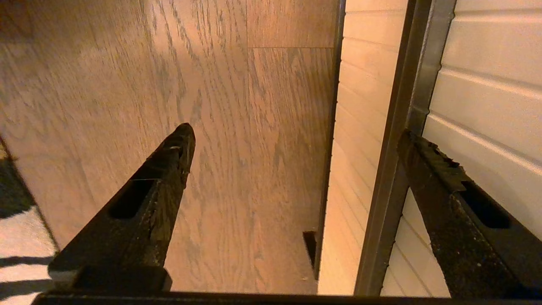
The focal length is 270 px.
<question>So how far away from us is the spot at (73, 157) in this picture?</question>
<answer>About 40.5 cm</answer>
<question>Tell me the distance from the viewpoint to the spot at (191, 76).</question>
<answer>About 37.6 cm</answer>
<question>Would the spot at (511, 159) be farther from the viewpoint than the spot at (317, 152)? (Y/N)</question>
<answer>N</answer>
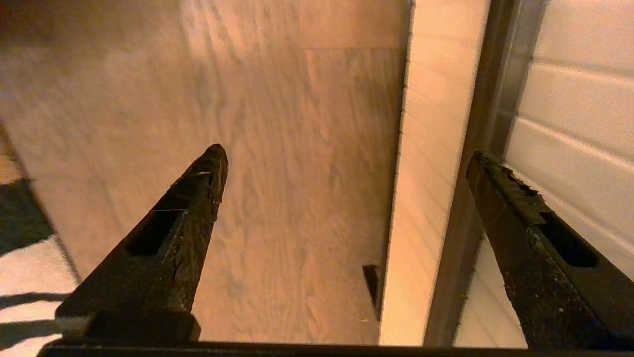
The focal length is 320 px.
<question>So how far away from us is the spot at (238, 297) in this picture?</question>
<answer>About 52.9 cm</answer>
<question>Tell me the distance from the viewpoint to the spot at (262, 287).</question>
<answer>About 52.5 cm</answer>
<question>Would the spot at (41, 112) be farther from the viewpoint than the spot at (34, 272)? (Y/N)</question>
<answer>N</answer>
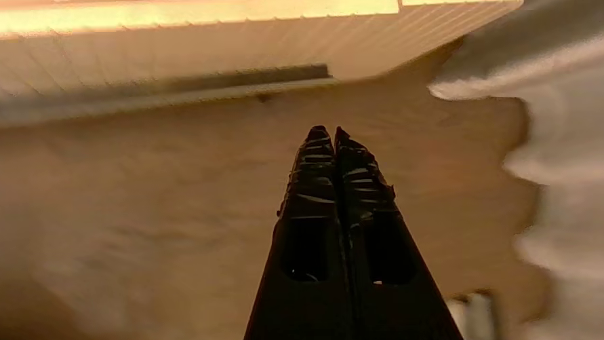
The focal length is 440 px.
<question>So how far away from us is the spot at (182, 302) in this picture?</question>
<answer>About 68.5 cm</answer>
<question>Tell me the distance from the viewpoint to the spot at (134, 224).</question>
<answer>About 67.0 cm</answer>
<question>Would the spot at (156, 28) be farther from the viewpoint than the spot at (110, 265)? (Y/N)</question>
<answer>N</answer>
